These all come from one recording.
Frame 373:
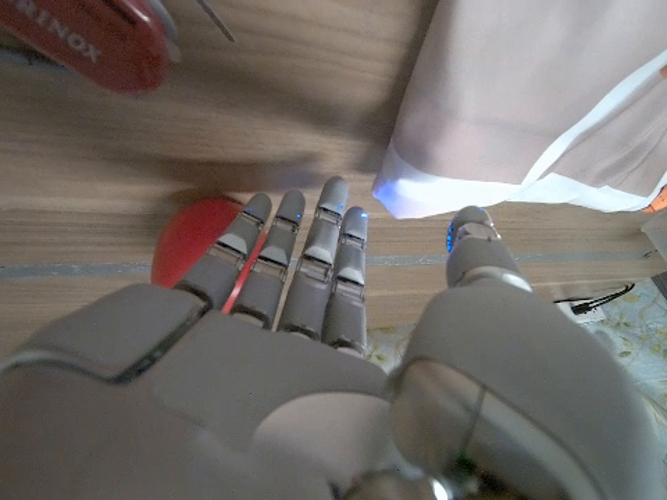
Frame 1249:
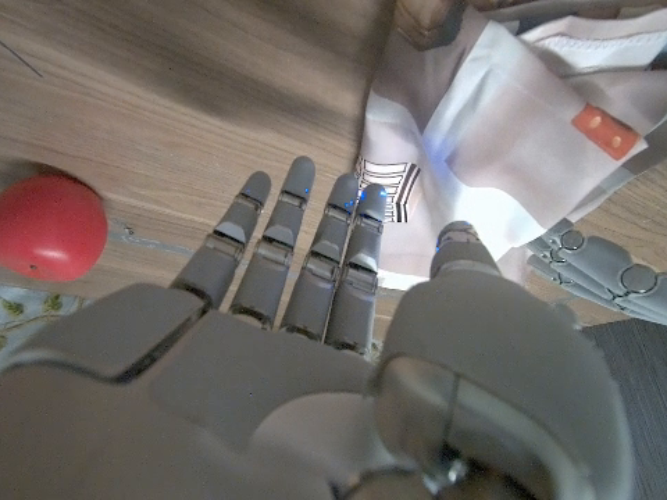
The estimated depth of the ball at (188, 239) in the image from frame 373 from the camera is 6.7 inches.
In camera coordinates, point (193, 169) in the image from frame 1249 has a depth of 9.4 inches.
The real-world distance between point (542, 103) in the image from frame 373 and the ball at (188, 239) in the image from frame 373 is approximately 7.4 inches.
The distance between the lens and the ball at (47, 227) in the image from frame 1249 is 8.6 inches.
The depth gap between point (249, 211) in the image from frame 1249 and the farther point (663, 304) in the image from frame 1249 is 1.5 inches.
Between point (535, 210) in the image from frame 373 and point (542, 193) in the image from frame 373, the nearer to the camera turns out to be point (542, 193) in the image from frame 373.
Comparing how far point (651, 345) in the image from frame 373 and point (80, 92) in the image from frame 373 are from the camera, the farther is point (651, 345) in the image from frame 373.
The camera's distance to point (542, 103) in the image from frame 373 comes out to 5.9 inches.
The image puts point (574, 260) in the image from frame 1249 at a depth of 7.0 inches.
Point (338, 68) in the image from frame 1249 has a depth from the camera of 6.8 inches.
